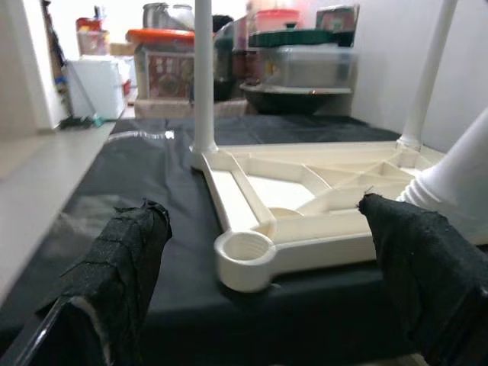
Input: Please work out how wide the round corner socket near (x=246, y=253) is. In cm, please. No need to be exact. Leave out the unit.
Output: 5
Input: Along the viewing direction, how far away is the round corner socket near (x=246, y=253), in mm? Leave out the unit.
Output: 321
